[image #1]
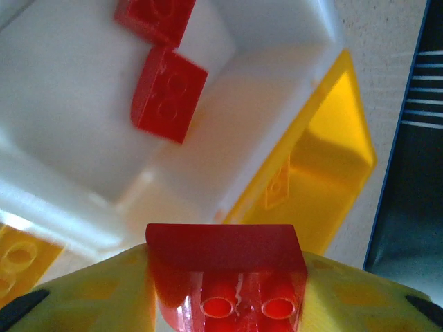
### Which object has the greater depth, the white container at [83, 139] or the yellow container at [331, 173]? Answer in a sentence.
The yellow container, it's more distant.

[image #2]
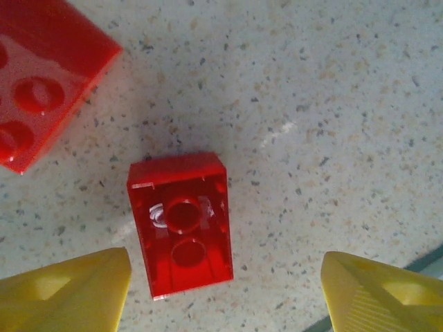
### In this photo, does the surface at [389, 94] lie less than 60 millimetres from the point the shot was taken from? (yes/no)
No

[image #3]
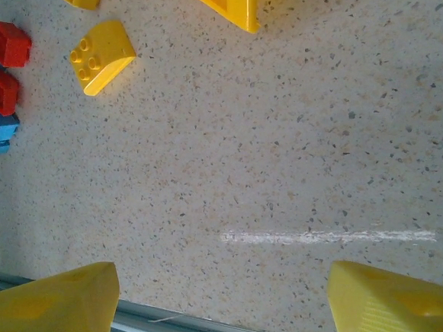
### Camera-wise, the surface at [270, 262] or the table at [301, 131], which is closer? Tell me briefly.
Should be the table at [301, 131].

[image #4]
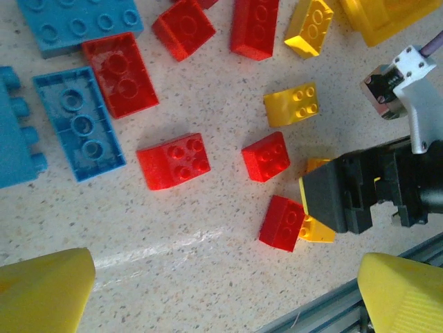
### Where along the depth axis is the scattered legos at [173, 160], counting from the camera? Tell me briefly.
Close to 197 millimetres.

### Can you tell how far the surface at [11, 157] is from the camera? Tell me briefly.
Roughly 138 millimetres from the viewpoint.

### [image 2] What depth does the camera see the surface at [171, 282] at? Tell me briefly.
100 millimetres.

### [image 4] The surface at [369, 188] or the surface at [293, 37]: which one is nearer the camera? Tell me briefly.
Looks like the surface at [369, 188].

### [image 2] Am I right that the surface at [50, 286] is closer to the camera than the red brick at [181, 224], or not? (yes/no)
Yes

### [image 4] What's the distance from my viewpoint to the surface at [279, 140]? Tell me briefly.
252 millimetres.

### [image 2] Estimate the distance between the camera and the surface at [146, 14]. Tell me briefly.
Close to 88 millimetres.

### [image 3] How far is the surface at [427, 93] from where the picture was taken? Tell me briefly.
144 millimetres from the camera.

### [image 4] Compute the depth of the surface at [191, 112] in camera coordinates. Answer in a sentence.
That's 221 millimetres.

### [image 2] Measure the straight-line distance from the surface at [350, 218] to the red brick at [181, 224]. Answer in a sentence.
I'd say 94 millimetres.

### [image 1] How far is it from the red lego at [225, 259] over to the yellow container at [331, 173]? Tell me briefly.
Close to 189 millimetres.

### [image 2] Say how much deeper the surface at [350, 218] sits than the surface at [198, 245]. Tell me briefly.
Roughly 43 millimetres.

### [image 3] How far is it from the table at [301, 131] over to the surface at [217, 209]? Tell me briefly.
~87 millimetres

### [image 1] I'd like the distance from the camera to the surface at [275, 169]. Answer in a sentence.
The depth is 140 millimetres.

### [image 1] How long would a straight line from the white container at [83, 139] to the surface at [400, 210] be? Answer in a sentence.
My estimate is 534 millimetres.

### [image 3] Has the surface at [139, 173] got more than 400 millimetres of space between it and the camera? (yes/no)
No

